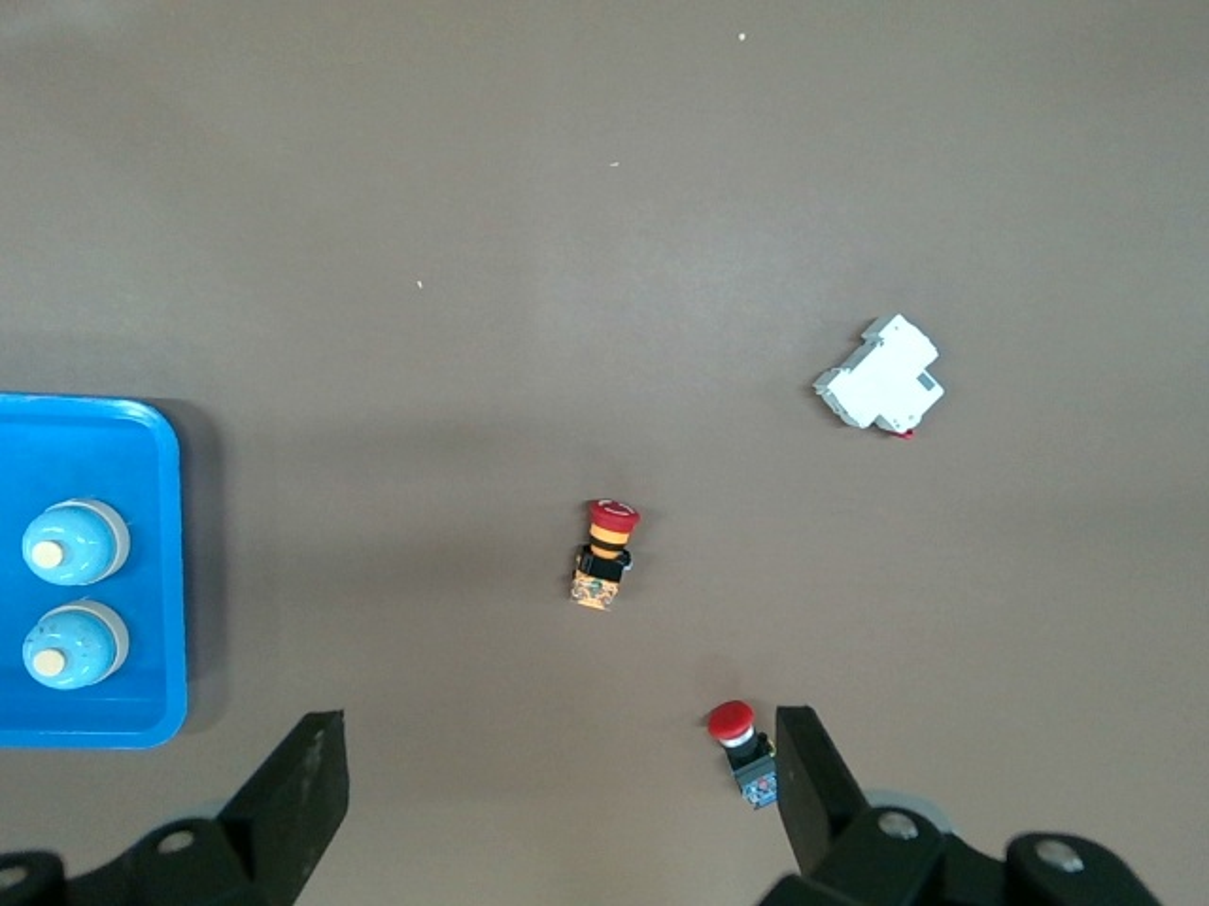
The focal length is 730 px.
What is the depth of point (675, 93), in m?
0.52
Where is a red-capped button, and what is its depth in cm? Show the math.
Location: (611, 514)
Edges: (592, 512), (639, 520)
Size in the image = √((639 - 592)² + (520 - 512)²) = 48 px
Real size ≈ 3.4 cm
Depth = focal length · real size / size in the image = 730 · 3.4 / 48 = 51.7 cm
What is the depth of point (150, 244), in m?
0.53
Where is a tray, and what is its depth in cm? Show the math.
Location: (110, 452)
Edges: (93, 399), (93, 746)
Size in the image = 746 - 399 = 347 px
Real size ≈ 26.0 cm
Depth = focal length · real size / size in the image = 730 · 26.0 / 347 = 54.7 cm
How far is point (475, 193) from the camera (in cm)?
52.8
